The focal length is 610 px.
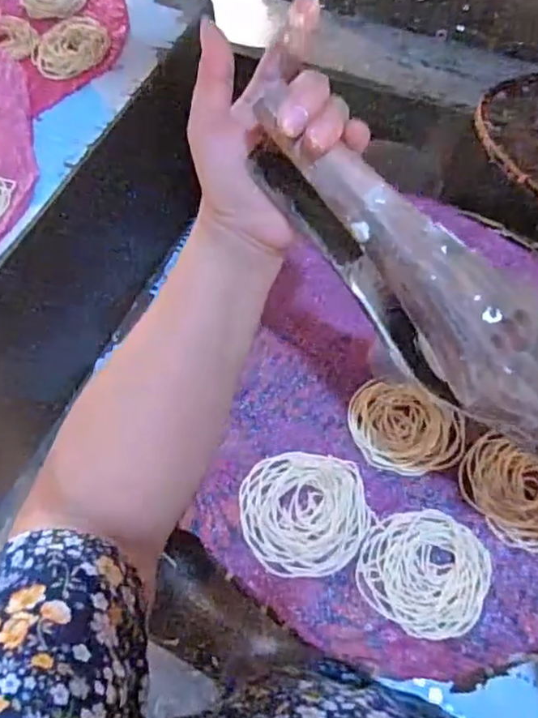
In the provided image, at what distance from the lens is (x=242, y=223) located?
34.3cm

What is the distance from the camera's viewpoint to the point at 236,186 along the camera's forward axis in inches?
13.23

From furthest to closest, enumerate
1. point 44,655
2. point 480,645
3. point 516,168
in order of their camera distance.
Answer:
point 516,168 → point 480,645 → point 44,655

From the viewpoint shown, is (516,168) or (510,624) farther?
(516,168)

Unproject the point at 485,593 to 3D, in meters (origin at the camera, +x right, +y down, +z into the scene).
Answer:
(0.130, 0.140, 0.394)

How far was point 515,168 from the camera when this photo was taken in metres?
0.52

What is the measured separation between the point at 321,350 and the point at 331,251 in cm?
14.7

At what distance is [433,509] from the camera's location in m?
0.42

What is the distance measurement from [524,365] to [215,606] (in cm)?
41.3

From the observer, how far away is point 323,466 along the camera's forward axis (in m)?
0.43

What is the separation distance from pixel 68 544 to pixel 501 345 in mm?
224

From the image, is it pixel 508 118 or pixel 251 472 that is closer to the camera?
pixel 251 472

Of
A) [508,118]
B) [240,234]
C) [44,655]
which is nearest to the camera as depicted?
[44,655]

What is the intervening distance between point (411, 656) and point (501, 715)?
0.24 meters

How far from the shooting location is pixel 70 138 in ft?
1.72

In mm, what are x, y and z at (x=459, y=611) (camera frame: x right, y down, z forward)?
(112, 149, 390)

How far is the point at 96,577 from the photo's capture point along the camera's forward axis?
0.28 metres

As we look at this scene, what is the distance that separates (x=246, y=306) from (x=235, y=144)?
0.300ft

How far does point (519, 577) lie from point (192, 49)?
0.53 m

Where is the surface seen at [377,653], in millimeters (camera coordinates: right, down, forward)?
(62, 169, 377)

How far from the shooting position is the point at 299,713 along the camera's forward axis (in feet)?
1.04

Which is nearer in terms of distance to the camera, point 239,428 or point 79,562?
point 79,562

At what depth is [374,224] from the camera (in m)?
0.30
